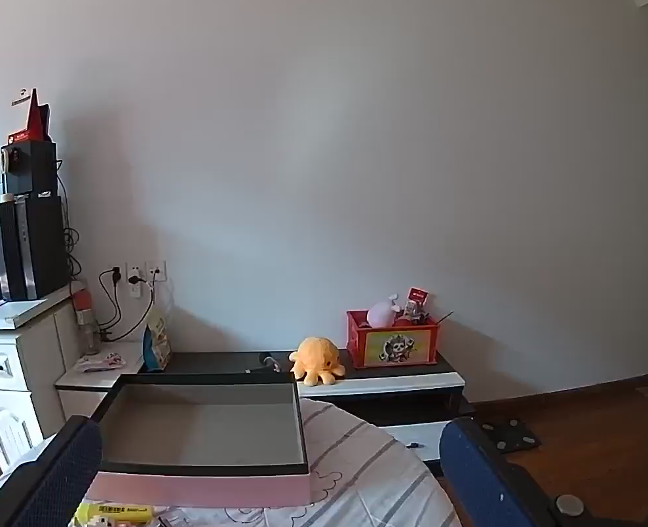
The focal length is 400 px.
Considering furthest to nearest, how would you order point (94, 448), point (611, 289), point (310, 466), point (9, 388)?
point (611, 289)
point (9, 388)
point (310, 466)
point (94, 448)

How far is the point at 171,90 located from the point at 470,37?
1.31 meters

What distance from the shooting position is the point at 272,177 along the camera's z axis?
4.971 feet

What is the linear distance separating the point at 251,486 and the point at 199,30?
1621mm

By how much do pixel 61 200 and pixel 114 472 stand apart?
4.699 ft

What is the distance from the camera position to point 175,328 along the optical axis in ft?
5.07

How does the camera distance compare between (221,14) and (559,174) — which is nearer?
(221,14)

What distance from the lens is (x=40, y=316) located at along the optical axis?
1128 mm

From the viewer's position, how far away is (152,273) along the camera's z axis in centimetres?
150.3

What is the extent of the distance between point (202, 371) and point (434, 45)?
1638 millimetres

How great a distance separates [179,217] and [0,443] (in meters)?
1.12

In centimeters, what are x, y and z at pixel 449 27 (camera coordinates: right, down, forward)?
(58.7, -104.8, 151.6)

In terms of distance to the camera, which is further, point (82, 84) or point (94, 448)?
point (82, 84)

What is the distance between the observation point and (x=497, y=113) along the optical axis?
159.5cm

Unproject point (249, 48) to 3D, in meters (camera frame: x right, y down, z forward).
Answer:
(-0.264, -0.863, 1.432)

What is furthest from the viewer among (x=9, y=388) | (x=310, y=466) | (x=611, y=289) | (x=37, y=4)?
(x=611, y=289)

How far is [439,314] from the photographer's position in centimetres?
168.2

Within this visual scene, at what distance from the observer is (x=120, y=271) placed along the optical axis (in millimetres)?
1481

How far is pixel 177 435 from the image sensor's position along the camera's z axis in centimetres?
49.3

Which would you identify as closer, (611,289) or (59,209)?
(59,209)

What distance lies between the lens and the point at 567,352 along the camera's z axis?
5.964ft

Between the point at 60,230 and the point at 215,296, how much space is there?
0.69 metres

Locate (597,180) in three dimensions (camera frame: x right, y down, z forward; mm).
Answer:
(1420, -460, 1708)
